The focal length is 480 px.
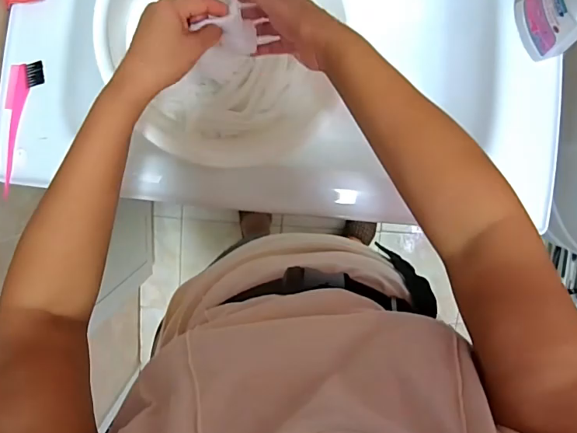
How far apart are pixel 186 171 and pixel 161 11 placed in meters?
0.259

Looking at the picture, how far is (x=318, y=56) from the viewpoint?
428mm

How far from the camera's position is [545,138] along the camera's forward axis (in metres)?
0.595

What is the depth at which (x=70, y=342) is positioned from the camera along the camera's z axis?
0.346 metres

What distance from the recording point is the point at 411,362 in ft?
1.001

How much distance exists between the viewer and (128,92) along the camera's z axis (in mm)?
385

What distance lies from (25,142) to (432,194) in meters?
0.547

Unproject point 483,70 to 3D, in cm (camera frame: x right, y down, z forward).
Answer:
(28.1, -20.2, 61.9)

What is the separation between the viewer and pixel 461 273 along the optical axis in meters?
0.355

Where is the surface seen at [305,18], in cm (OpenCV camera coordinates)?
(1.6, -18.4, 41.9)

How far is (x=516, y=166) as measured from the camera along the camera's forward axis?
0.615 metres

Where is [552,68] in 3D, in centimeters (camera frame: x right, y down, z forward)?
(37.4, -19.7, 57.4)

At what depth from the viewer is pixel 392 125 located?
390mm

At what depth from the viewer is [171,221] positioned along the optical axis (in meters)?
1.437
